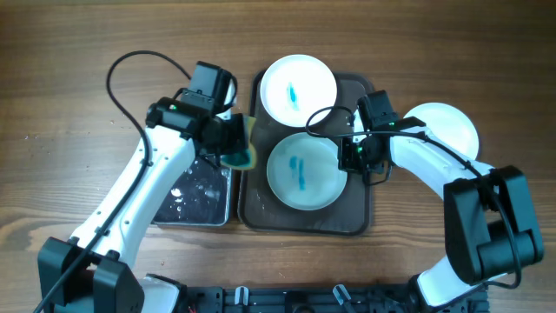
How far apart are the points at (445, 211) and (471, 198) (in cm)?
3.9
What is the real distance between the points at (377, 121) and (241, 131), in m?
0.247
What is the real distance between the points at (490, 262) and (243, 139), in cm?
41.7
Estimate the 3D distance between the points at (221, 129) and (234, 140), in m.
0.049
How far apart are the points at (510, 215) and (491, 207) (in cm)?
2.3
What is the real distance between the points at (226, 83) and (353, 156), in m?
0.332
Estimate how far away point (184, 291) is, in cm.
71.8
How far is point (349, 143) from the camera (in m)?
0.830
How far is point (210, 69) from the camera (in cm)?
58.8
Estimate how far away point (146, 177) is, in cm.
47.1
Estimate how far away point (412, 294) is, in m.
0.704
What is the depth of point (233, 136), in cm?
70.3
